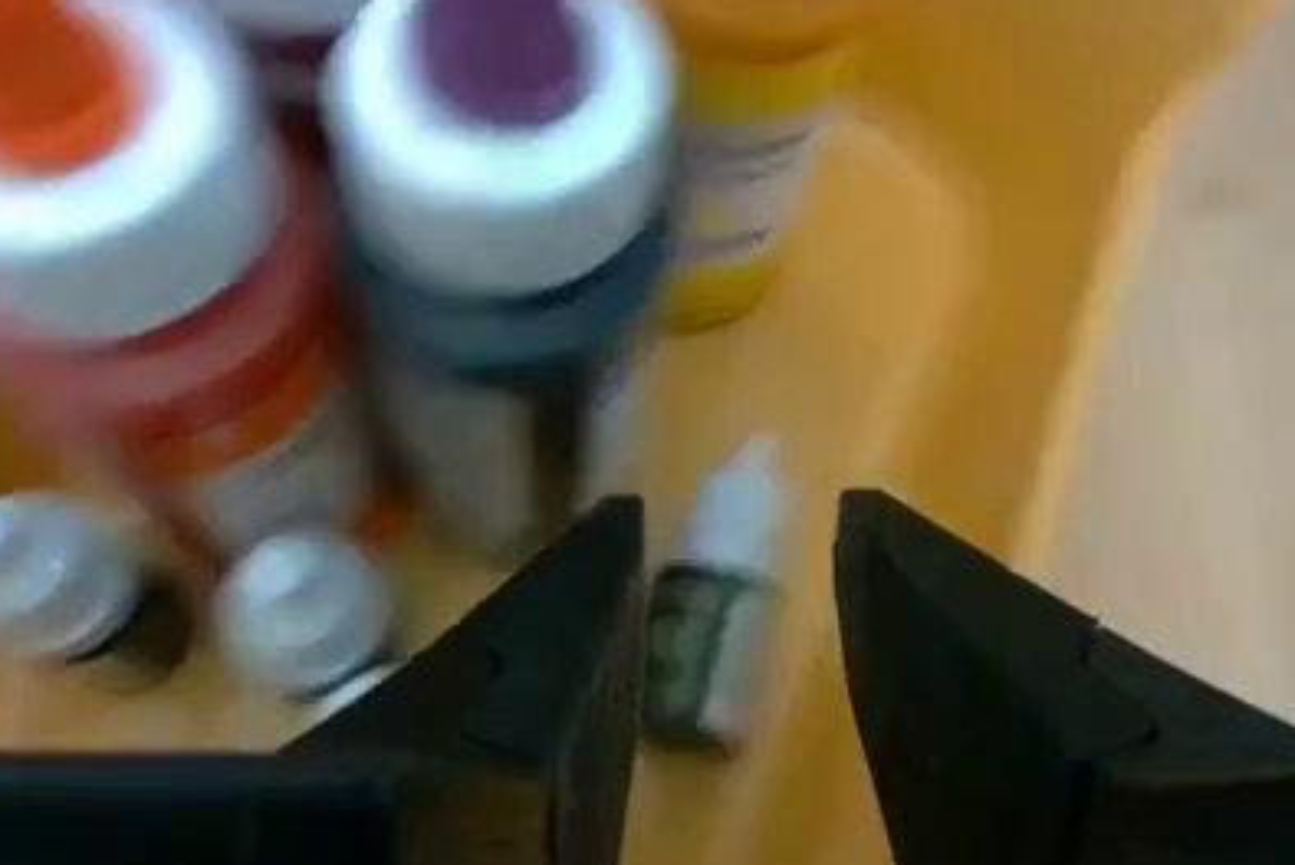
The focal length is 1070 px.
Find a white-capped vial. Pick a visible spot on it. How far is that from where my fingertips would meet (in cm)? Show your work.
Where the fingertips would meet: pixel (752, 545), depth: about 11.0 cm
White-capped vial: pixel (47, 590), depth: about 12.3 cm
Forward = object depth - fingertip depth = 12.3 - 11.0 = 1.3 cm
Right of the fingertips: about -8.0 cm
Down from the fingertips: about 0.8 cm
Total distance = sqrt(forward^2 + right^2 + down^2) = sqrt(1.3^2 + (-8.0)^2 + 0.8^2) = 8.1 cm
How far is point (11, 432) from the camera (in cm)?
14.1
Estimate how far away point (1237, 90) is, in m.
0.230
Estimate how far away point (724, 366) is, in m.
0.184
